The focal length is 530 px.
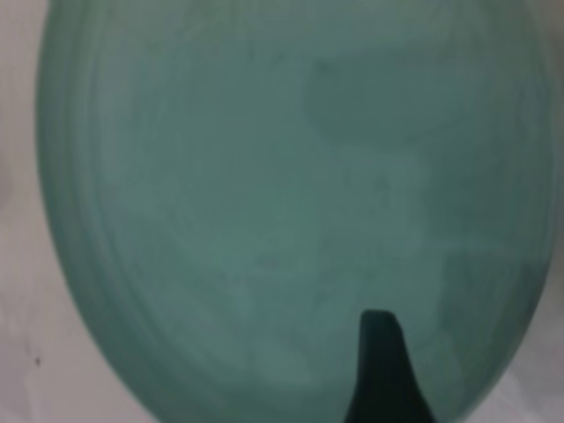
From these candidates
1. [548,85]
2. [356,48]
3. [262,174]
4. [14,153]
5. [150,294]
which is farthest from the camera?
[14,153]

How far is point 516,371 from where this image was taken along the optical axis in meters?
0.15

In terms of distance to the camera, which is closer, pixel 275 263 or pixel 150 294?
pixel 275 263

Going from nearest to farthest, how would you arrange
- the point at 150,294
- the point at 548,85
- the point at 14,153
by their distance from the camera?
the point at 548,85, the point at 150,294, the point at 14,153

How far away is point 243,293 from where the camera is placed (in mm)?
203

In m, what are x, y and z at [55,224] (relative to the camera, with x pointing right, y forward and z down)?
(-0.107, 0.262, 0.004)

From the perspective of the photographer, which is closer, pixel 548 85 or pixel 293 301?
pixel 548 85

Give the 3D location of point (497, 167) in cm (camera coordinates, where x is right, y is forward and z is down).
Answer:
(5.7, 14.1, -1.3)

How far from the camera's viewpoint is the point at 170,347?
0.760ft

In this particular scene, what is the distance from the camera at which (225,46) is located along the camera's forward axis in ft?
0.62

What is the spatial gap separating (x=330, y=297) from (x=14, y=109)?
0.680ft

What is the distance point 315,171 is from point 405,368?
0.09m

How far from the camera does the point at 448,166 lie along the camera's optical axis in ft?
0.49

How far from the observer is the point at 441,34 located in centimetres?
14.4

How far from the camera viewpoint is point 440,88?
5.76 inches

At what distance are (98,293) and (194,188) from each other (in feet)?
0.27

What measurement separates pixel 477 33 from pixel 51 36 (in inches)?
7.50

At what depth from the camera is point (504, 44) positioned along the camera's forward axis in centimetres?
13.5

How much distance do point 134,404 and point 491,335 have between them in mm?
182

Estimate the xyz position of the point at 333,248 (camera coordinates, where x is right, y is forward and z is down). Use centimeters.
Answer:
(1.8, 17.5, 1.1)

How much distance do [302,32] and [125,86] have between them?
0.295 ft

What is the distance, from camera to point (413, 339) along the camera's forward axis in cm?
16.3
